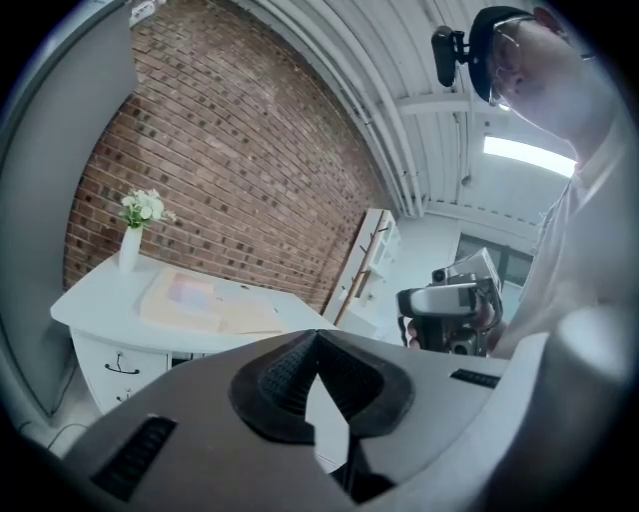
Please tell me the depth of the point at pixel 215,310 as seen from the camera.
50.5cm.
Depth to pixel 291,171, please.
99.6cm.
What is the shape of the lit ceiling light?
Long and narrow
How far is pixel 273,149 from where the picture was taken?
85.6cm.
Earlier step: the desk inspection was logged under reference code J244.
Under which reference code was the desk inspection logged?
The desk inspection was logged under reference code J244.
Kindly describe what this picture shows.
A wide-angle view over a gripper shows a white desk with flowers and papers against a brick wall, while a person wearing a cap stands at the right holding a device.
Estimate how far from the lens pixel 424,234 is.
232.8cm.
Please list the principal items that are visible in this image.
Visible are a white desk with drawers, flowers in a vase, papers, a brick wall, a shelf, a ceiling light, a gripper and a person wearing a cap and glasses.
